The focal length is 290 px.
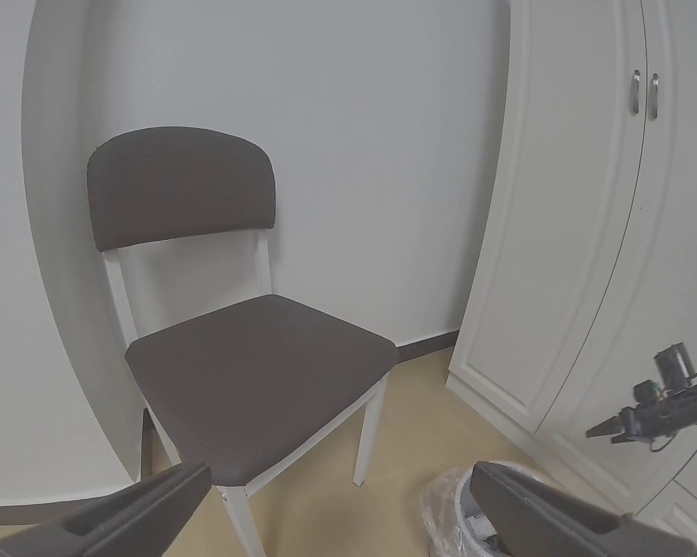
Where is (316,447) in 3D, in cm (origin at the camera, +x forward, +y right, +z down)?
(74.5, -9.1, 49.1)

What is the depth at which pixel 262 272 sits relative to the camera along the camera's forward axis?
0.695 metres

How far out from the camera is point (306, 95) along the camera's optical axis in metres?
0.681

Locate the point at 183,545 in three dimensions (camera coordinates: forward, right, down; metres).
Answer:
(0.408, -0.370, 0.579)

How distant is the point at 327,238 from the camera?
84.8 cm

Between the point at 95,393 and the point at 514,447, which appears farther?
the point at 514,447

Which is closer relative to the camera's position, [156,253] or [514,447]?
[156,253]

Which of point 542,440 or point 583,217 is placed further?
point 542,440

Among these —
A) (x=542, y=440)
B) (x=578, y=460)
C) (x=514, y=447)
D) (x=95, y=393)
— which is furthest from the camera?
(x=514, y=447)

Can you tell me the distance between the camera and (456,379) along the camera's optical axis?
102.9cm

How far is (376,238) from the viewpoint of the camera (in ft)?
3.077

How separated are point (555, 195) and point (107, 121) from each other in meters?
1.073

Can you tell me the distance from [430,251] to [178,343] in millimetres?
903

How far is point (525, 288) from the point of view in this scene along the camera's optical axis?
769 millimetres

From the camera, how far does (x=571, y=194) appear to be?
2.062 feet

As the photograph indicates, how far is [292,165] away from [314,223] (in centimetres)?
16.9

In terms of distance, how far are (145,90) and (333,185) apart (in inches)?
20.48

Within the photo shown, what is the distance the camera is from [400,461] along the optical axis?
71.7cm

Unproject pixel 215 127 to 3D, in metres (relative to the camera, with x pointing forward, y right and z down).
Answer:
(0.603, -0.299, -0.357)

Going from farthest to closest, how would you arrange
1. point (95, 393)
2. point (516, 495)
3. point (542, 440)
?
point (542, 440) > point (95, 393) > point (516, 495)

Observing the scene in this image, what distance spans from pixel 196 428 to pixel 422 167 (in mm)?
951

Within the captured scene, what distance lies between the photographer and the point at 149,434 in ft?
2.163

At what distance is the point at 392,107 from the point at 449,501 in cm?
98.7
